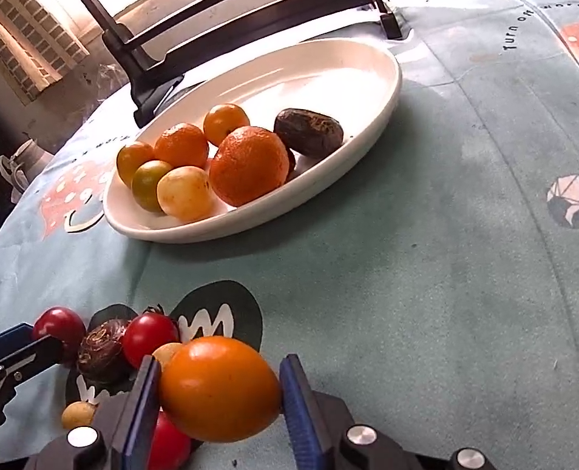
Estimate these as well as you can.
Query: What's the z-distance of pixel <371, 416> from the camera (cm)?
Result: 12.6 cm.
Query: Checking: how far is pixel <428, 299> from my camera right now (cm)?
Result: 14.9 cm.
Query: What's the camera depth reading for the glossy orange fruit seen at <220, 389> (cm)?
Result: 9.9 cm.
